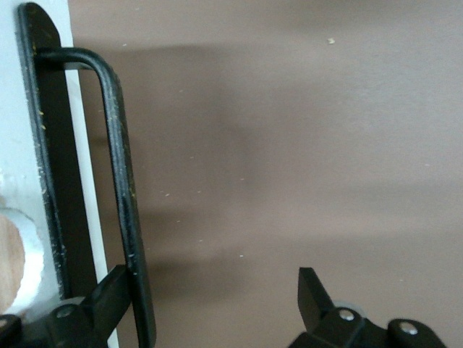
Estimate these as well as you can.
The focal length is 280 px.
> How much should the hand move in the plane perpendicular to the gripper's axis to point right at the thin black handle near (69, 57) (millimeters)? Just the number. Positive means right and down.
-69, -122
